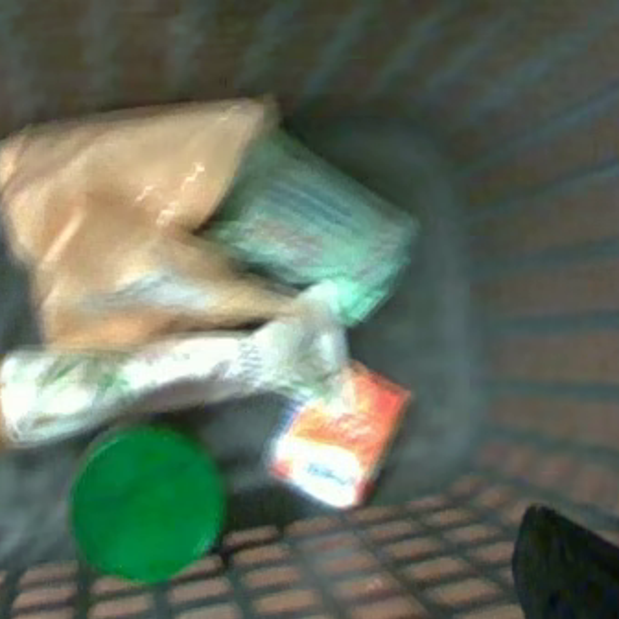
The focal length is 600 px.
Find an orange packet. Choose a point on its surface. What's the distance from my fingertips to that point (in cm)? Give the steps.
Where the fingertips would meet: pixel (229, 544), depth ≈ 9.5 cm
Orange packet: pixel (330, 444), depth ≈ 33.9 cm
Forward = object depth - fingertip depth = 33.9 - 9.5 = 24.4 cm
Right of the fingertips ≈ 5.5 cm
Down from the fingertips ≈ 3.0 cm
Distance = sqrt(forward^2 + right^2 + down^2) = sqrt(24.4^2 + 5.5^2 + 3.0^2) = 25.2 cm
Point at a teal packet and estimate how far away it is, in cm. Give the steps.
Pixel: (304, 223)
Opposite edges: (283, 281), (346, 177)
Size in the image = sqrt((346 - 283)^2 + (281 - 177)^2) = 122 px
Real size ≈ 6.8 cm
Distance from the camera = focal length * real size / size in the image = 600 * 6.8 / 122 = 33.4 cm
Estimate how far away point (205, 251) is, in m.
0.31
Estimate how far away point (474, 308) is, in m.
0.38
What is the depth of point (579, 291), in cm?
30.8
